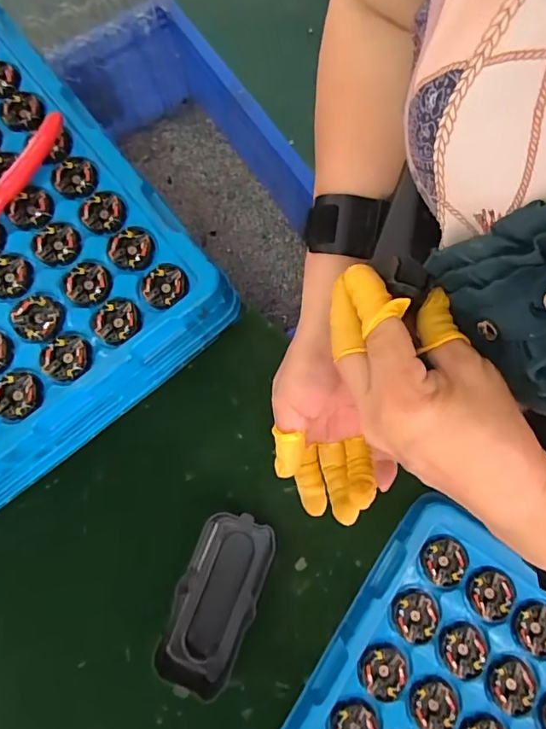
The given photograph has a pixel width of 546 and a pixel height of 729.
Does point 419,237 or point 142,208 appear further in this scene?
point 142,208

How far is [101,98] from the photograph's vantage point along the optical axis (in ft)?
2.072

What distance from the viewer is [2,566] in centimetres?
39.0

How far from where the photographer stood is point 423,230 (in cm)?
23.6

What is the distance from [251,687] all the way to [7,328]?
30.2cm

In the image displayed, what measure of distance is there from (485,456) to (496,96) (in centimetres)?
14.6

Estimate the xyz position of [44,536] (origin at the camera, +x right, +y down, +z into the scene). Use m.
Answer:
(-0.167, 0.124, 0.393)

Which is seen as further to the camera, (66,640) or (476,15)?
(66,640)

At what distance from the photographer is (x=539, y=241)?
16.6cm

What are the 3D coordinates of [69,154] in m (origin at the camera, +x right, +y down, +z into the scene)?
(-0.158, -0.166, 0.378)

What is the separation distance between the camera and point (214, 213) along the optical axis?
0.685m

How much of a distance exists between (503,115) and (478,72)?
17 millimetres

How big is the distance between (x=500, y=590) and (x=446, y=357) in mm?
213

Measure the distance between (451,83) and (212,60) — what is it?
1.642ft

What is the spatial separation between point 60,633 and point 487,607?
0.990 feet

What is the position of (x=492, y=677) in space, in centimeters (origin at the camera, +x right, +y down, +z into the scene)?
(15.0, 20.9, 33.6)

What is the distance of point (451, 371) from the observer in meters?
0.221

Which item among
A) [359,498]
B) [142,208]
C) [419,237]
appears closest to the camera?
[419,237]

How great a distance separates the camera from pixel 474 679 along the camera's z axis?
0.338 meters

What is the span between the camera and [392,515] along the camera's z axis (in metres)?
0.367

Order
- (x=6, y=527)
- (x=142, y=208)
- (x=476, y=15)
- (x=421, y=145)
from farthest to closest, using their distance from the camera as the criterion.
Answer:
(x=6, y=527) → (x=142, y=208) → (x=421, y=145) → (x=476, y=15)

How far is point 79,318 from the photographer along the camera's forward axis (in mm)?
352
